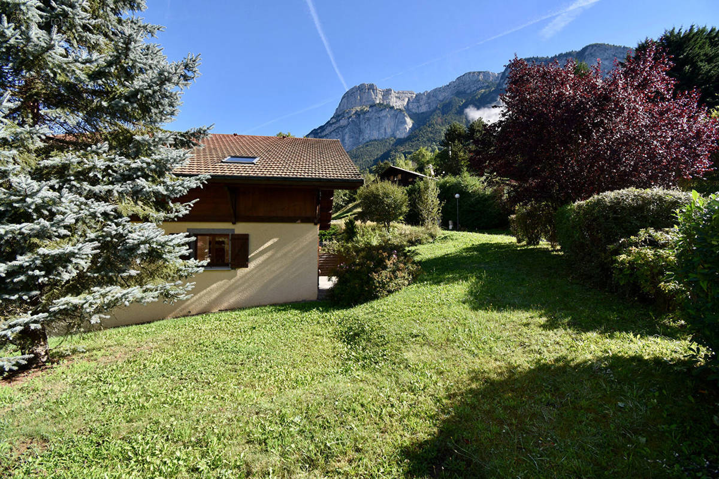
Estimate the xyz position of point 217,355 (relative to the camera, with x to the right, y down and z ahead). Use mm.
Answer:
(-2678, 2193, 5707)

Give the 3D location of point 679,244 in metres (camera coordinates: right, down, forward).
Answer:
(3.48, 0.06, 3.30)

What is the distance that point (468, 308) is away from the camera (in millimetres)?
6074

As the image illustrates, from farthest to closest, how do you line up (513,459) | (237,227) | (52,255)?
(237,227) > (52,255) > (513,459)

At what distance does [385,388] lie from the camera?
13.3 feet

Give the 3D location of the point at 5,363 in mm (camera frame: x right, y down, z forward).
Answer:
(-4125, 1440, 3529)

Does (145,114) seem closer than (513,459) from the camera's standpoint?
No

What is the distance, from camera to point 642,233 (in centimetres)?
531

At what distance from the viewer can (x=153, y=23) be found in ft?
18.9

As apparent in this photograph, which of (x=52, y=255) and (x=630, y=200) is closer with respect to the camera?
(x=52, y=255)

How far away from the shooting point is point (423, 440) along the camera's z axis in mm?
3062

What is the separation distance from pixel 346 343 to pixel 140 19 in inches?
281

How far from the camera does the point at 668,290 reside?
4.23 m

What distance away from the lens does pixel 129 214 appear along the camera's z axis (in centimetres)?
546

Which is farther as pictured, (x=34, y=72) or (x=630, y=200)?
(x=630, y=200)

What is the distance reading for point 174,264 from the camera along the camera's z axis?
20.6 feet

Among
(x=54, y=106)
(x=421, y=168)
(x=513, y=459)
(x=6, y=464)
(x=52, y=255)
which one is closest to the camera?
(x=513, y=459)

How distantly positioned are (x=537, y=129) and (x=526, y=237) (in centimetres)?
408

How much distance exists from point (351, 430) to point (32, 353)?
6.20 meters

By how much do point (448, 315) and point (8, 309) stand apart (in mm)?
7086

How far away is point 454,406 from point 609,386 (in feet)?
5.36

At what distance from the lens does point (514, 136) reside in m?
9.24

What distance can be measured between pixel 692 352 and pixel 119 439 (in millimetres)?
6546
